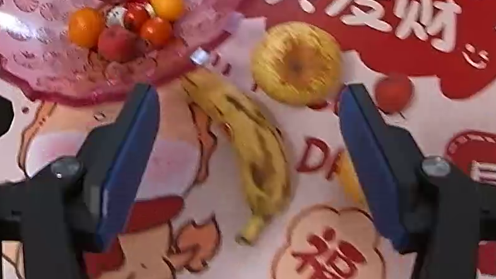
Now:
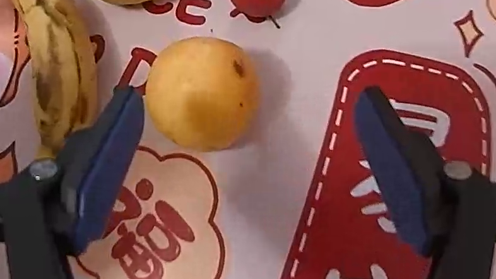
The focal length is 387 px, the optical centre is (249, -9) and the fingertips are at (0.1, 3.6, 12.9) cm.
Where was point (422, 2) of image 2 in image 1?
[491, 95]
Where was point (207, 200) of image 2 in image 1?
[371, 235]
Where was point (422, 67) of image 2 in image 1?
[493, 140]
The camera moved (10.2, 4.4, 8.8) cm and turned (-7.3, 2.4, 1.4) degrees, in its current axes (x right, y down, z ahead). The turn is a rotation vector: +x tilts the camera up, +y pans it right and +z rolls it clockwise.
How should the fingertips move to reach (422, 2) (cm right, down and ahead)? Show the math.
Same point in image 1: (491, 95)
Lens distortion: too large to triangulate
Depth ≈ 22.6 cm
Right of the camera ≈ 10.9 cm
Down from the camera ≈ 0.7 cm
Offset = (right, down, depth) − fingertips = (10.9, 0.7, 22.6) − (0.1, 3.6, 12.9) = (10.8, -2.9, 9.7) cm
Would closing now pinch that exact spot? no
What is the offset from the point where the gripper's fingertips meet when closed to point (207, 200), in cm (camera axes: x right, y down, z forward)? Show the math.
Same point in image 1: (371, 235)
Lens distortion: too large to triangulate
Depth ≈ 16.4 cm
Right of the camera ≈ -2.0 cm
Down from the camera ≈ 10.0 cm
Offset = (right, down, depth) − fingertips = (-2.0, 10.0, 16.4) − (0.1, 3.6, 12.9) = (-2.1, 6.4, 3.5) cm
Would closing now pinch that exact spot? no
